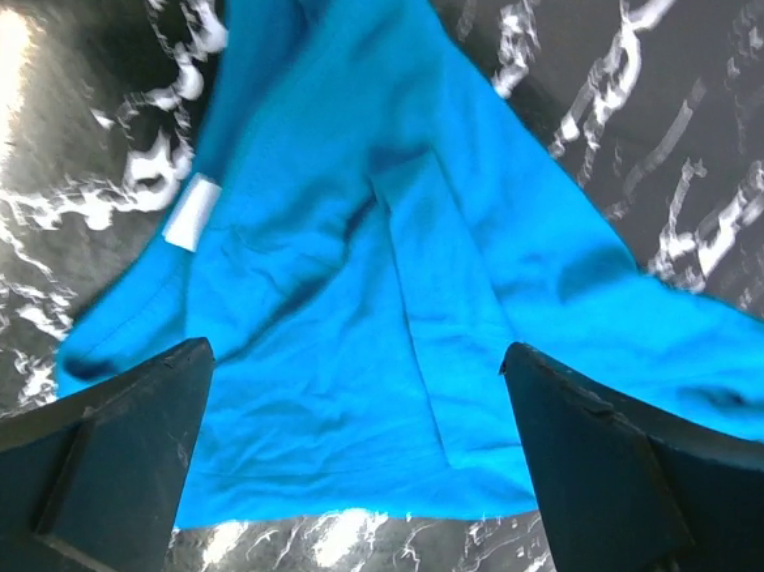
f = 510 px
sideways alignment to the teal cloth @ (395,234): right 1.2 cm
the teal cloth @ (395,234) observed depth: 18.6 cm
